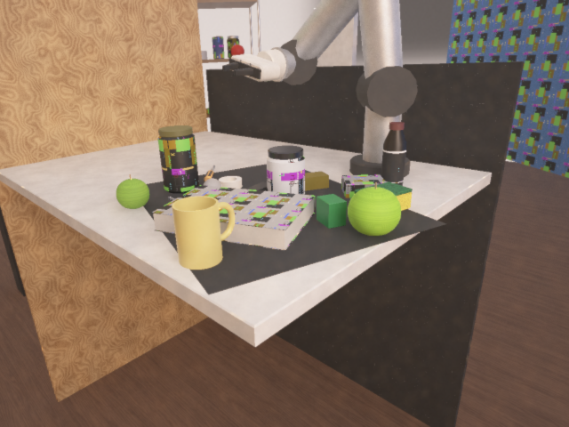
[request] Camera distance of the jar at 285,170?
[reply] approx. 80.0 cm
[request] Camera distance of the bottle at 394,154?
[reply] approx. 86.2 cm
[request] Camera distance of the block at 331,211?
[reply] approx. 68.3 cm
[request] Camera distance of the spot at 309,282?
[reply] approx. 53.0 cm
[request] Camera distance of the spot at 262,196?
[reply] approx. 75.5 cm
